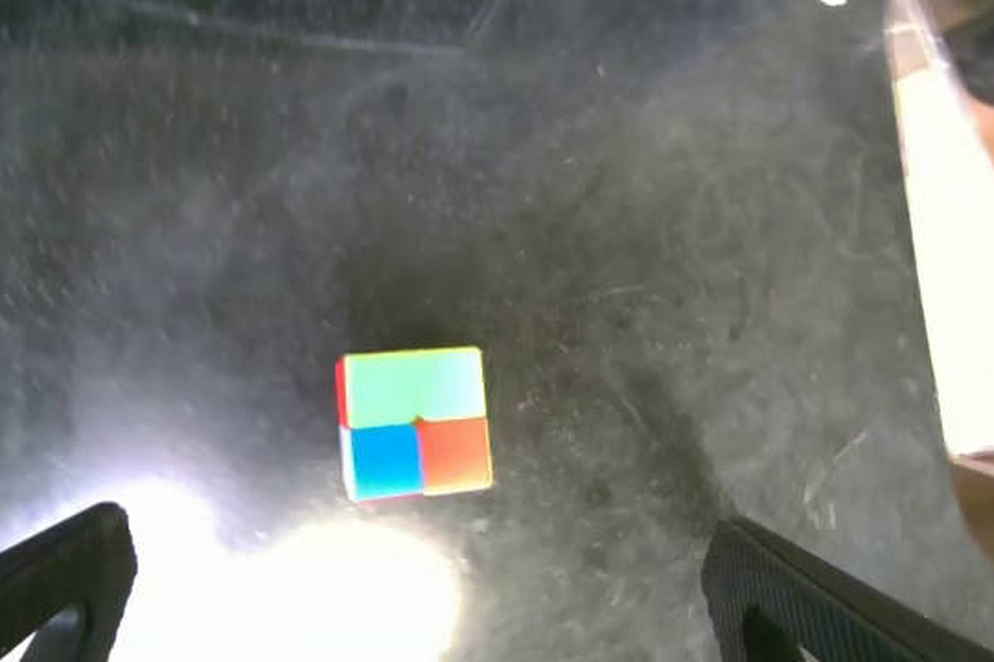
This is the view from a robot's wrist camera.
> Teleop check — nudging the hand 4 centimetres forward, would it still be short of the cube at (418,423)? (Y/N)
Y
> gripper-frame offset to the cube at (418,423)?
left: 0.3 centimetres, down: 5.3 centimetres, forward: 9.8 centimetres
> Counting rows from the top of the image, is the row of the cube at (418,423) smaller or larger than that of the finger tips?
smaller
